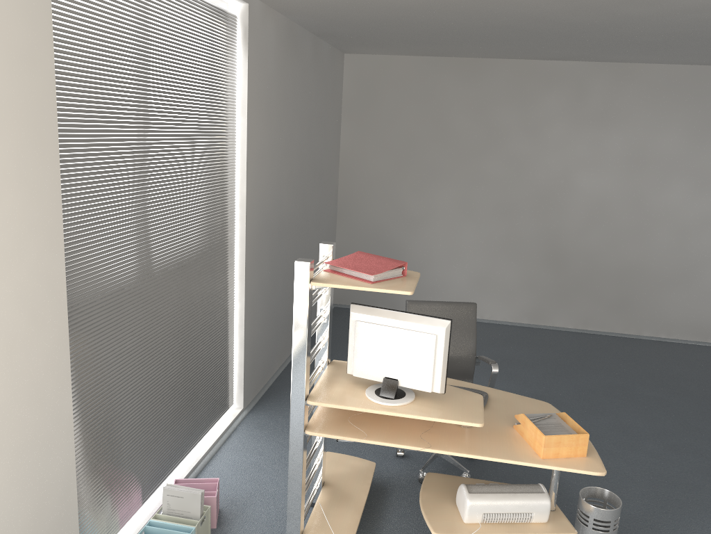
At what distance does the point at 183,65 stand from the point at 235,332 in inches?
78.0

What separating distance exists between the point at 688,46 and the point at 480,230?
2.77 meters

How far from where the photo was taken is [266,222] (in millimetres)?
4820

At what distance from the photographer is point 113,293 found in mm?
2906

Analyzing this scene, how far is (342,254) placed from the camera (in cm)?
751

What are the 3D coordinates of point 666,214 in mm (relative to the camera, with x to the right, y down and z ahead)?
(3401, -574, 6739)

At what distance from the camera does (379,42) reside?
5945 mm

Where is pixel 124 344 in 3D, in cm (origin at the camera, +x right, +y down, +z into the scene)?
(-114, 38, 305)

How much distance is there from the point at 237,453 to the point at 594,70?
5321 millimetres

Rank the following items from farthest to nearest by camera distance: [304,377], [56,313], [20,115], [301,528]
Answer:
[301,528] > [304,377] > [56,313] > [20,115]

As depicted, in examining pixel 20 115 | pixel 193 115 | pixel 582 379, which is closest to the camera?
pixel 20 115

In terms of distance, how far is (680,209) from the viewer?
670 cm

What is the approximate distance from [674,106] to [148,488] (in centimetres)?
620

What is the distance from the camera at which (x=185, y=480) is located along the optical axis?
3.47 metres

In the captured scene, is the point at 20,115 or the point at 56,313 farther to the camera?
the point at 56,313

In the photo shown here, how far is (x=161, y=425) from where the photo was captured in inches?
139

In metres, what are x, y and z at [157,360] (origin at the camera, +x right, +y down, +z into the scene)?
(-1.10, 0.52, 3.40)

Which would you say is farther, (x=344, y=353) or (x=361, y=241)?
(x=361, y=241)

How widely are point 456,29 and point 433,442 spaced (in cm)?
348

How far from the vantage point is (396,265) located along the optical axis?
2.97m

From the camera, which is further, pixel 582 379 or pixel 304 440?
pixel 582 379

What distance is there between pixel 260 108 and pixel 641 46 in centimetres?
341

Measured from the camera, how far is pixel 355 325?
3056 millimetres
